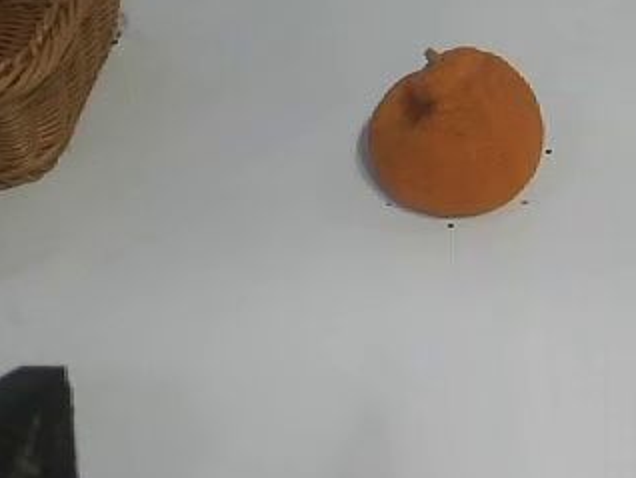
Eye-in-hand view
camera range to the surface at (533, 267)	0.477 m.
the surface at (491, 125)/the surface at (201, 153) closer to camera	The surface at (491, 125).
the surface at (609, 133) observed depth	0.534 m.
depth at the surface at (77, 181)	0.545 m.
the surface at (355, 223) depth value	0.507 m.
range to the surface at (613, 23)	0.599 m.
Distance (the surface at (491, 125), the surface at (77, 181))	0.216 m.
